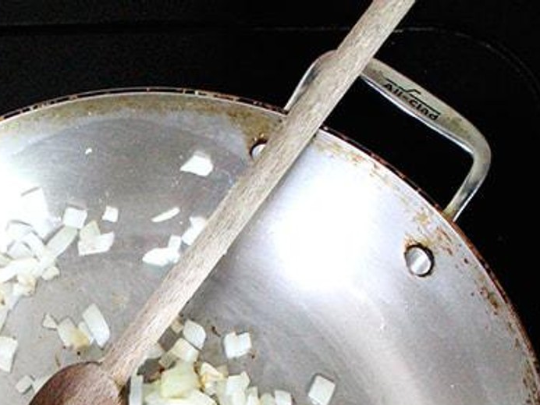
<question>How much distance separates the camera from the pan handle at (428, 117)? Reply in plain English.</question>
<answer>That's 0.776 meters.</answer>
<question>How far does the surface at (47, 194) sit from the pan handle at (428, 117)? Reply in plain English.</question>
<answer>roughly 0.172 meters</answer>
<question>Judging from the image, how far is the surface at (511, 194) from the surface at (250, 25)? Reply in plain English.</question>
<answer>~0.141 meters</answer>
